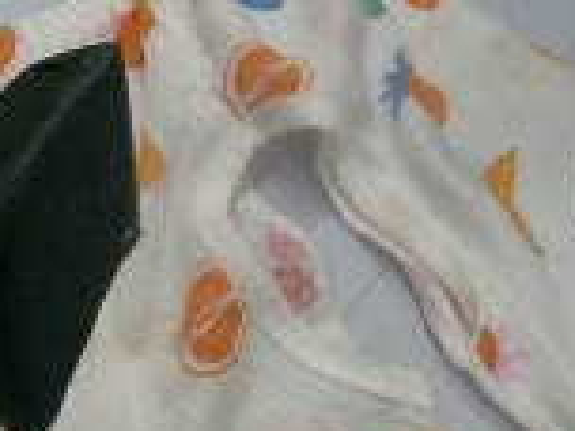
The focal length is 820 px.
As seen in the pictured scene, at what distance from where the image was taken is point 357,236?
0.27 m

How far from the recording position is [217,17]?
0.29 m

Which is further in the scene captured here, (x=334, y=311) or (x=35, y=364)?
(x=334, y=311)

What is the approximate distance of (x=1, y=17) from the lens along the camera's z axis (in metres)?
0.29

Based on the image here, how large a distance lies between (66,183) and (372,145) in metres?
0.21

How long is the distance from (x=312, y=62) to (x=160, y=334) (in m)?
0.12

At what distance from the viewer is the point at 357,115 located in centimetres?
29.4

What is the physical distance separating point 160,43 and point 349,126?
0.244 feet

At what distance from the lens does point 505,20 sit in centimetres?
34.1

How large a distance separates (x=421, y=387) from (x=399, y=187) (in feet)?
0.24

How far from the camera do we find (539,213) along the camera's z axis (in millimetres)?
288

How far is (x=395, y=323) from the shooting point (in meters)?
0.25

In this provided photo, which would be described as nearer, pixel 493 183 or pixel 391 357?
pixel 391 357

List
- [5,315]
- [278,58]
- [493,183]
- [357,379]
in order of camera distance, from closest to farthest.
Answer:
1. [5,315]
2. [357,379]
3. [278,58]
4. [493,183]

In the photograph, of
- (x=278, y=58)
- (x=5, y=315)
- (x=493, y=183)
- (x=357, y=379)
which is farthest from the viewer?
(x=493, y=183)

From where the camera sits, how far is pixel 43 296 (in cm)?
8.7

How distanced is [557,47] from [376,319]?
15.9cm

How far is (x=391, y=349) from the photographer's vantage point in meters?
0.25

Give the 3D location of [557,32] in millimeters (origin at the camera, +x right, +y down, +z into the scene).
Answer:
(115, -78, 345)

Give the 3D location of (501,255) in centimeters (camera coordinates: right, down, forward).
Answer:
(7.2, 1.3, 27.5)

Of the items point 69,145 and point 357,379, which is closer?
point 69,145

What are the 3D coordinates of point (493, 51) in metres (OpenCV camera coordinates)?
(0.084, -0.067, 0.329)
